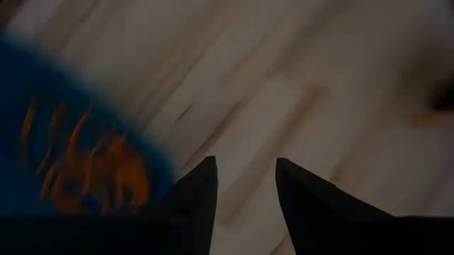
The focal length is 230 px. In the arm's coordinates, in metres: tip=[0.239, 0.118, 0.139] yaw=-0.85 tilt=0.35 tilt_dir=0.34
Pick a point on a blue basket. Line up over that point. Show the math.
Blue basket: at (32, 78)
Spot straight below the gripper: (220, 143)
Offset right in the image ≈ -0.185 m
Offset up in the image ≈ 0.067 m
Image right, in the arm's axes = (cos(yaw), sin(yaw)) = (cos(-0.85), sin(-0.85)) = (0.660, -0.751)
Image up, in the arm's axes = (-sin(yaw), cos(yaw)) = (0.751, 0.660)
Move = offset right × image right + offset up × image up = -0.185 × (0.660, -0.751) + 0.067 × (0.751, 0.660) = (-0.072, 0.183) m
New position = tip + move = (0.239, 0.118) + (-0.072, 0.183) = (0.167, 0.301) m
Length of the move = √((-0.072)² + 0.183²) = 0.197 m
Lined up already (within 0.02 m)? 0.197 ≥ 0.02, so no
